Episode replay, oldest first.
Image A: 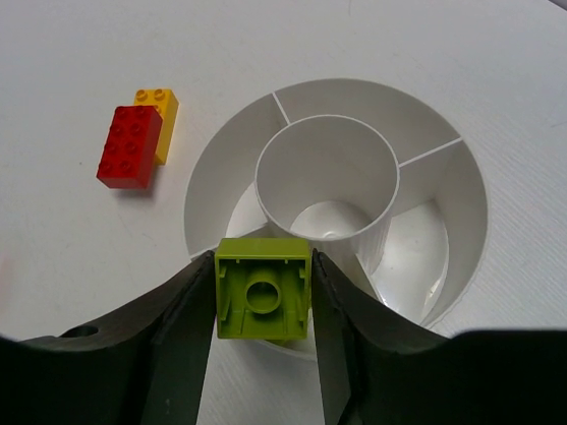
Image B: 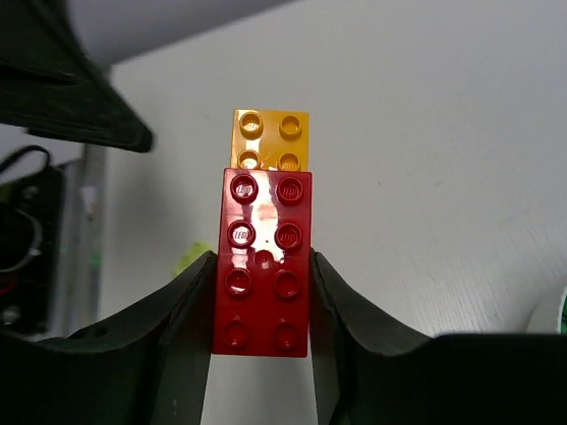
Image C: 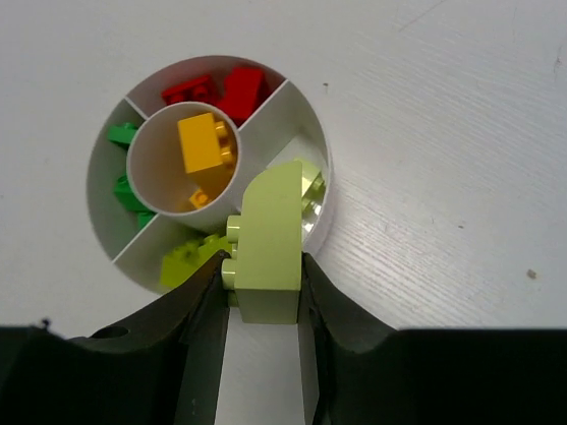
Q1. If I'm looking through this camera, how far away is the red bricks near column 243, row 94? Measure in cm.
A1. 23.6

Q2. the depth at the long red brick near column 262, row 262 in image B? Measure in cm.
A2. 13.9

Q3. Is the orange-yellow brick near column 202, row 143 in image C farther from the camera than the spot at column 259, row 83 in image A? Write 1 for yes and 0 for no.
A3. 0

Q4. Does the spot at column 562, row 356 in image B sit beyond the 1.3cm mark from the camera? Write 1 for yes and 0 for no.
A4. 1

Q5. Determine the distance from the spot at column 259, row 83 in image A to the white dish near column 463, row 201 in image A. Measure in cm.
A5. 21.3

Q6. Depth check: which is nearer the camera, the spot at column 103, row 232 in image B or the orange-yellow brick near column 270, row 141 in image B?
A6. orange-yellow brick near column 270, row 141 in image B

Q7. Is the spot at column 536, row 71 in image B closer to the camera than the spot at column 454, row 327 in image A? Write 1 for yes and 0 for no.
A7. 0

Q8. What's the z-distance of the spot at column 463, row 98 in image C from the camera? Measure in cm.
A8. 30.6

